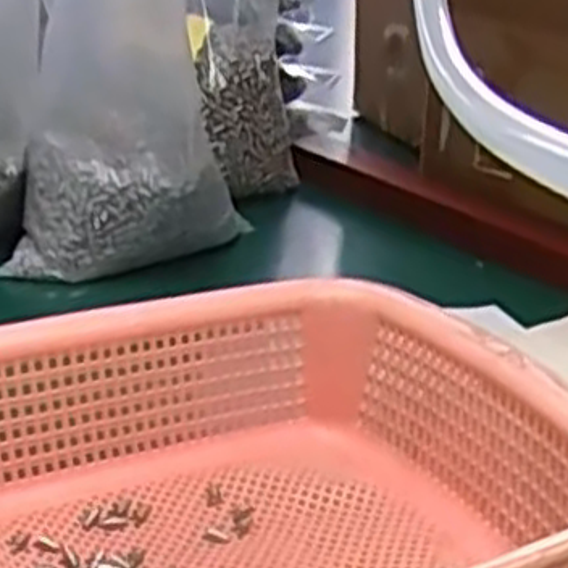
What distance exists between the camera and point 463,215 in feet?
2.659

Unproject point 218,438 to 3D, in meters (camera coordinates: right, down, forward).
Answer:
(-0.030, 0.071, 0.502)

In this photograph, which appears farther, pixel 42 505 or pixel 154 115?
pixel 154 115

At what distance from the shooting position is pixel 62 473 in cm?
47.1

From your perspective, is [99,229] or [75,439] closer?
[75,439]

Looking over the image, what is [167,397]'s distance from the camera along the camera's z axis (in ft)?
1.608

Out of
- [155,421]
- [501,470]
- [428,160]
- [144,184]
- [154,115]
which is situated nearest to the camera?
[501,470]

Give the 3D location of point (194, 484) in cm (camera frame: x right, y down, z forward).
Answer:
(-4.0, 9.0, 48.2)

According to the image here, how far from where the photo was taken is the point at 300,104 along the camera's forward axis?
0.970m

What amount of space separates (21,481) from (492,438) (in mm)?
201

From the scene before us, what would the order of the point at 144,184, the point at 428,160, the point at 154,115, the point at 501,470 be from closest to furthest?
the point at 501,470
the point at 144,184
the point at 154,115
the point at 428,160

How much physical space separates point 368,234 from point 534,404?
1.453ft

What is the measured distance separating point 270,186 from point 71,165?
202 millimetres

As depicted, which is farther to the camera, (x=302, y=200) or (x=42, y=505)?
(x=302, y=200)

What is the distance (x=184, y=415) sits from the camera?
497mm

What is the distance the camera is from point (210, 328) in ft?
1.611

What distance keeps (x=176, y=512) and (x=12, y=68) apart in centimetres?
47.1

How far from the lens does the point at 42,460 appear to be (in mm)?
468

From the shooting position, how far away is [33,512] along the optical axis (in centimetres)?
45.5

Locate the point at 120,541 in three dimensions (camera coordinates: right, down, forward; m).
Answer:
(-0.068, 0.106, 0.444)

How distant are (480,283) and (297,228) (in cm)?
15.8

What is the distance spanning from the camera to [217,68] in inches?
30.97

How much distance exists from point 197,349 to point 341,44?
0.554 m
